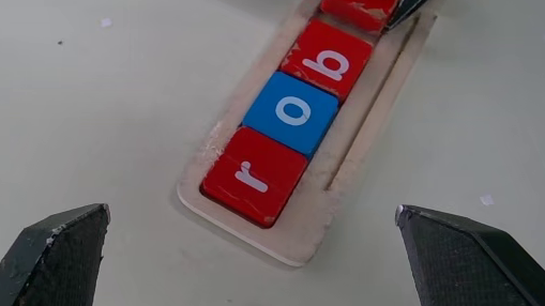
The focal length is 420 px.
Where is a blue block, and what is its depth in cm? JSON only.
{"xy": [294, 112], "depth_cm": 17.6}
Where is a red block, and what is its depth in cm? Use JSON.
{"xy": [254, 177], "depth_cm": 16.5}
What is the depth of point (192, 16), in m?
0.207
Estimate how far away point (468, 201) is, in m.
0.168
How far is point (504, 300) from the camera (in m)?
0.065
